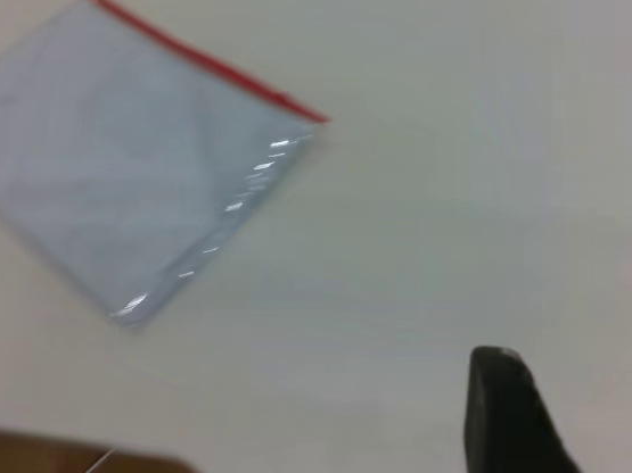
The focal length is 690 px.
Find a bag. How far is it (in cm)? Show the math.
Position in the image: (120, 155)
Endpoints: (25, 236), (195, 48)
Size in pixels = √((195 − 25)² + (236 − 48)²) = 253 px
Actual size ≈ 22.9 cm
Depth = focal length × actual size ÷ size in pixels = 690 × 22.9 ÷ 253 = 62.5 cm
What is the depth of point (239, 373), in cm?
49.1
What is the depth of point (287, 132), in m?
0.597
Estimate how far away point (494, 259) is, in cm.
52.2
